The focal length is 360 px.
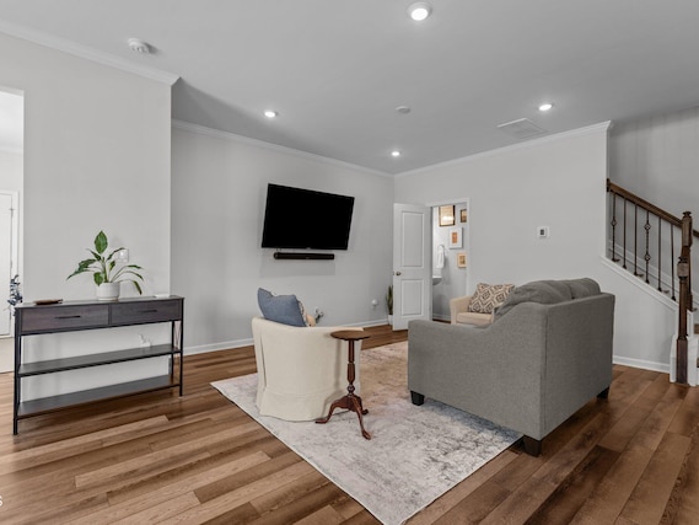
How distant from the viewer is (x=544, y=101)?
359 cm

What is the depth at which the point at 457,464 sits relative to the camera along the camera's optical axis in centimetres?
203

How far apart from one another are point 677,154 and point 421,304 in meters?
3.87

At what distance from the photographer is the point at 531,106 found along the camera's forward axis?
3706 mm

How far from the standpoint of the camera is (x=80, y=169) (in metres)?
2.88

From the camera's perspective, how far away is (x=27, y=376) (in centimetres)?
257

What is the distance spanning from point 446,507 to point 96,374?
283 centimetres

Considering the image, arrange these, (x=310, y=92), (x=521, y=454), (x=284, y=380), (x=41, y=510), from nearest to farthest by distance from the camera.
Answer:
(x=41, y=510) → (x=521, y=454) → (x=284, y=380) → (x=310, y=92)

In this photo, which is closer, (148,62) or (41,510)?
(41,510)

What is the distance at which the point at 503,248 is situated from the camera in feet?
16.7

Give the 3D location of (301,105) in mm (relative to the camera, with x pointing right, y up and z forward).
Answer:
(-499, 1652, 3798)

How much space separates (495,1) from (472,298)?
3.59 meters

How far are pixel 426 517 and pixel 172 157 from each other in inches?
170

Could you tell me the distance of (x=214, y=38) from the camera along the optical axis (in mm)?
2693

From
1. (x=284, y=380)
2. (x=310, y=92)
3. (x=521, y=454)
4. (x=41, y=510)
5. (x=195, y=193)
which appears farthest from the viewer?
(x=195, y=193)

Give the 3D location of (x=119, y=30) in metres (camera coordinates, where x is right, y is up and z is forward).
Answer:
(-1.65, 1.67, 2.63)

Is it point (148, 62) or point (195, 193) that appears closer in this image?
point (148, 62)

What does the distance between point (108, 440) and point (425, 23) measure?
3449 millimetres

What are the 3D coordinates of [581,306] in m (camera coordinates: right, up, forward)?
(1.60, -0.31, 2.46)

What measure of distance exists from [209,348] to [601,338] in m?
4.12

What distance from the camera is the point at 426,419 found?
2587 mm

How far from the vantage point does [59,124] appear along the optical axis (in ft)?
9.20

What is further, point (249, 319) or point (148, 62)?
point (249, 319)
